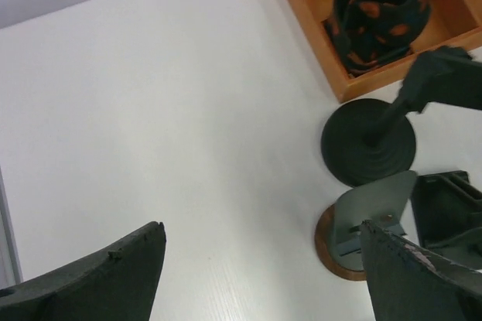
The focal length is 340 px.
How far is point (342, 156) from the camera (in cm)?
38.8
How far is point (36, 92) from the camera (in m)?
0.432
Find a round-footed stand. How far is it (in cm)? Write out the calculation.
Position in the image: (366, 155)
Opposite edges: (322, 154), (411, 125)
Span in pixels = √((411 - 322)² + (154 - 125)²) = 94 px
Real span ≈ 11.3 cm
Depth = focal length · real span / span in pixels = 340 · 11.3 / 94 = 40.9 cm
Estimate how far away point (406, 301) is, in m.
0.100
